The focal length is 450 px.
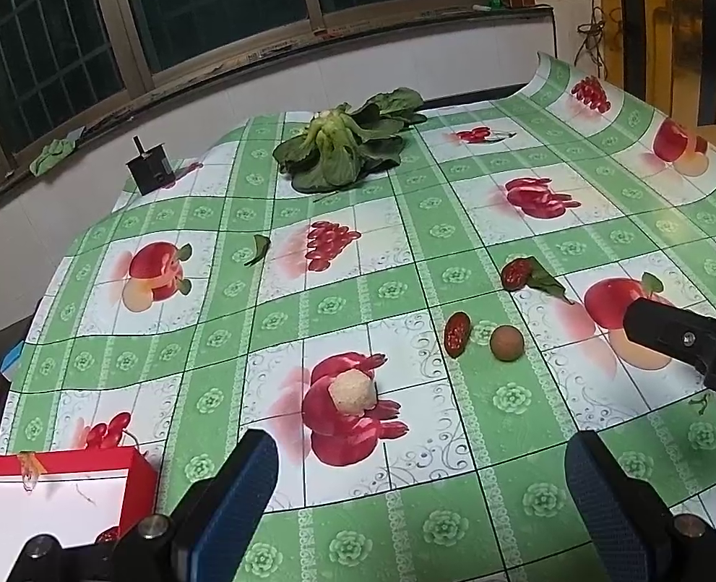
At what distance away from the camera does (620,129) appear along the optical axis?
469mm

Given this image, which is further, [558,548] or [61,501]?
[61,501]

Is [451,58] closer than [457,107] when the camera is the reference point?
No

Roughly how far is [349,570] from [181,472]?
0.438 feet

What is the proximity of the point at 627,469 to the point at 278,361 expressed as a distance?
0.783 ft

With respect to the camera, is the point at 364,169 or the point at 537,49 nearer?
the point at 364,169

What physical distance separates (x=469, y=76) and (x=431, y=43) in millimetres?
171

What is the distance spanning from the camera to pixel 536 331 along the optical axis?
0.277 metres

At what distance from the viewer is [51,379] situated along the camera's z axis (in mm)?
350

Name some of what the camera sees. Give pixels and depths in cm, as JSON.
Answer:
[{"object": "red date", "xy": [457, 333], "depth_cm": 27.6}, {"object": "leaf", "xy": [541, 276], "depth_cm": 31.5}, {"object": "pale peeled fruit", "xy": [352, 391], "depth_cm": 25.6}, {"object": "small black box", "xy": [150, 168], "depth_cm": 56.7}, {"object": "brown round fruit", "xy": [506, 344], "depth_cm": 25.5}]

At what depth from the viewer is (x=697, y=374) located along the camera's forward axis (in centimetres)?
21.0

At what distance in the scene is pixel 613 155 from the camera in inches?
17.62

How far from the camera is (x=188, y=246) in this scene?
0.458 m

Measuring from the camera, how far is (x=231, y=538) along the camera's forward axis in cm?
8.2

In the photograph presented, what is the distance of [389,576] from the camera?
0.591 ft

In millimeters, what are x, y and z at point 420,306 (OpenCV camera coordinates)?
(46, 11, 326)

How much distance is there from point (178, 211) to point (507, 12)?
125.9cm

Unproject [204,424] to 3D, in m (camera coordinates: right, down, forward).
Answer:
(-0.109, 0.090, 0.289)
